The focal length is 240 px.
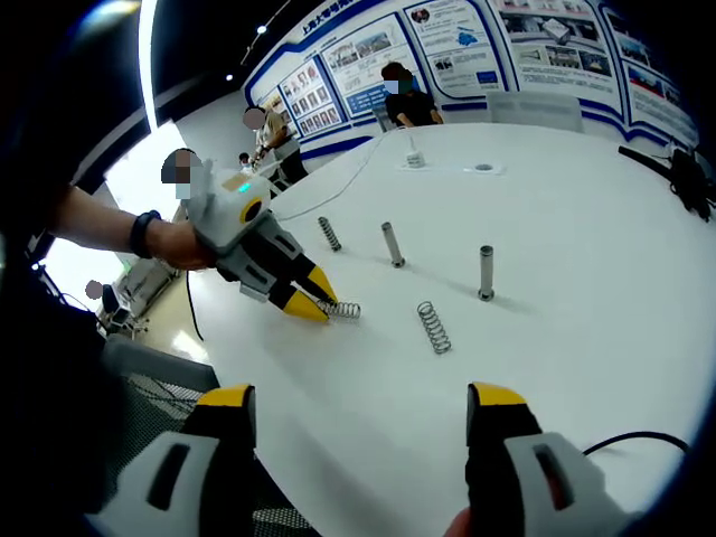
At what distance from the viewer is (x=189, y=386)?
0.758 ft

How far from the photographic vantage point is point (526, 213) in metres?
0.27

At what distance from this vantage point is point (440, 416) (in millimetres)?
149

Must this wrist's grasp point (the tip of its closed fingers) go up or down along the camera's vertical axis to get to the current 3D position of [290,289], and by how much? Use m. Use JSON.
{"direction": "up", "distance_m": 0.050}

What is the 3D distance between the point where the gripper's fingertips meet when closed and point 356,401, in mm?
72

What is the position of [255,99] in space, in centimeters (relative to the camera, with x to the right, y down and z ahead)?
(-205.0, -342.6, 321.0)

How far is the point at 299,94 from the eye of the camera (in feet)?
8.54

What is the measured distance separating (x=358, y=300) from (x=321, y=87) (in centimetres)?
328.3

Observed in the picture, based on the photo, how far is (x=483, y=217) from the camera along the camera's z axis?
299mm

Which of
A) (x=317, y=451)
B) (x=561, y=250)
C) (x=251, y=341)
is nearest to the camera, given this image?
(x=317, y=451)

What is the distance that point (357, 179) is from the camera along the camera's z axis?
597 mm

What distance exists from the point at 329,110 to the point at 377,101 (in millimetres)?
824

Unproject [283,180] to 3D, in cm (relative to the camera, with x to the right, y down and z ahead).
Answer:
(-83.7, -102.8, 225.7)

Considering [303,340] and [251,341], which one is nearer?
[303,340]

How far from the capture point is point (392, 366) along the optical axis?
0.643 ft

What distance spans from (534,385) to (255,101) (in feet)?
16.99

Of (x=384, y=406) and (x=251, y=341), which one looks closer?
(x=384, y=406)

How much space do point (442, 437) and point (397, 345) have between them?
0.315 feet

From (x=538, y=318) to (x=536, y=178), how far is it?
323mm

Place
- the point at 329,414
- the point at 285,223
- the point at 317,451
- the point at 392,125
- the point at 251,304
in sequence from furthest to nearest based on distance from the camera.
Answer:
the point at 392,125
the point at 285,223
the point at 251,304
the point at 329,414
the point at 317,451

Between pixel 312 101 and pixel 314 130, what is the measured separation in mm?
493

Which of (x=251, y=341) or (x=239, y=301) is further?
(x=239, y=301)

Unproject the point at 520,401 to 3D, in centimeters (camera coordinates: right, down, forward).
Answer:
(6.8, 5.3, 7.5)

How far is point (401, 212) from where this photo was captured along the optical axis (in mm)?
386

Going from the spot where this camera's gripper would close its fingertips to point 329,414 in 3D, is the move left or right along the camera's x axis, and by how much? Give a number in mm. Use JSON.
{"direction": "left", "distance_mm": 33}

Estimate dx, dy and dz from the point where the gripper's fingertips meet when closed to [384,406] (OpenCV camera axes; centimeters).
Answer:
(1.4, 4.3, 4.5)

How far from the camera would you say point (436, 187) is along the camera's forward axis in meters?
0.41
